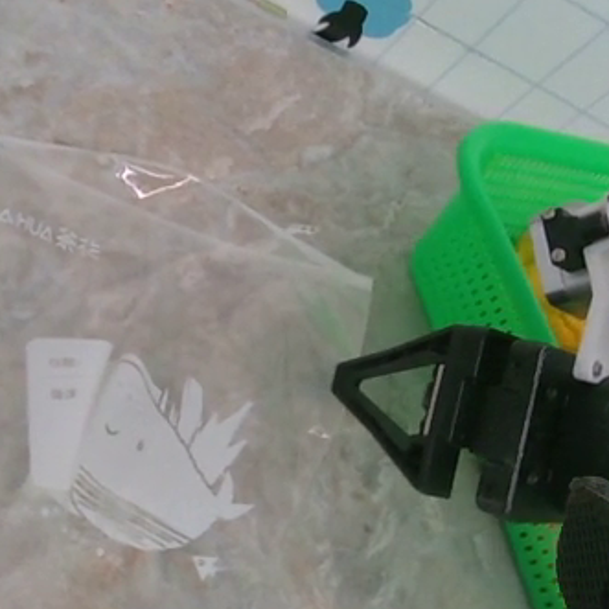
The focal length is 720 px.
Horizontal position check: is the basket near (517,172) right or left of the bag near (89,438) in the image?
=> right
What vertical direction in the picture is the bag near (89,438) from the basket near (517,172), up or down?
=> down
Would the fingertips move past the basket near (517,172) with the gripper advancing 77 centimetres? (Y/N)
=> Y
So if the arm pushes the gripper 8 centimetres forward, do the fingertips end up past the bag near (89,438) or not? (Y/N)
=> N
